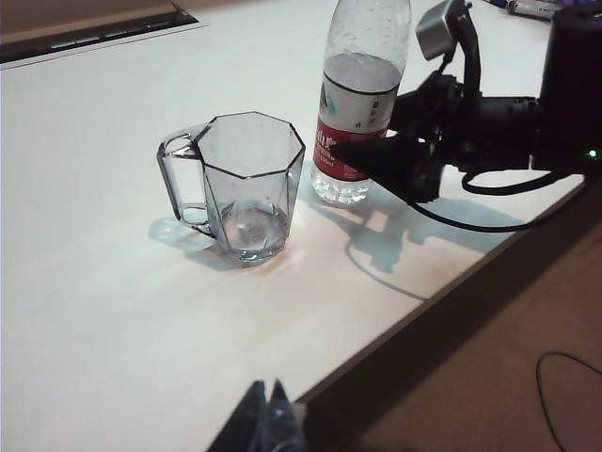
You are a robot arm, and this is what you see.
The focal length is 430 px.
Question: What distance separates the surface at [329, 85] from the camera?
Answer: The surface at [329, 85] appears at a camera distance of 13.5 inches.

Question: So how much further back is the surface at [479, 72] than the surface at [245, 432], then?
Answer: The extra depth of the surface at [479, 72] over the surface at [245, 432] is 9.4 inches.

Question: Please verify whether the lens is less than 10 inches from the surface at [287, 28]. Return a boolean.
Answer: False

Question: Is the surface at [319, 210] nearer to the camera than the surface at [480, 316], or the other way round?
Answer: The nearer to the camera, of the surface at [480, 316] and the surface at [319, 210], is the surface at [319, 210].

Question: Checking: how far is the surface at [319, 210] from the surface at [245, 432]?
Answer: The estimated distance from the surface at [245, 432] to the surface at [319, 210] is 13.5 inches.

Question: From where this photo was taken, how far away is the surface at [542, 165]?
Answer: Judging by eye, the surface at [542, 165] is 12.7 inches from the camera.

